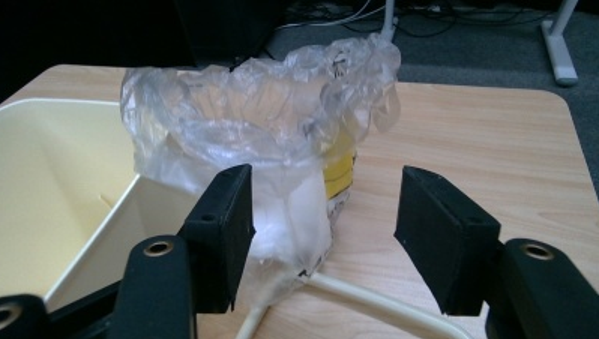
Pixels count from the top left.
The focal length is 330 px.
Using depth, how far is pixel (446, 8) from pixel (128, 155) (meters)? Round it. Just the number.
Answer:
2.01
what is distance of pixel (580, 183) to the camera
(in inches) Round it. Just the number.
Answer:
11
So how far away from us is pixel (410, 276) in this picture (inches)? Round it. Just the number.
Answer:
10
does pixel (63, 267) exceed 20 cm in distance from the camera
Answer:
yes
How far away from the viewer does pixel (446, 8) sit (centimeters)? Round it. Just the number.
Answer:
179
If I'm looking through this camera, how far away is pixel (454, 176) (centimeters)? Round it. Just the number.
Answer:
31
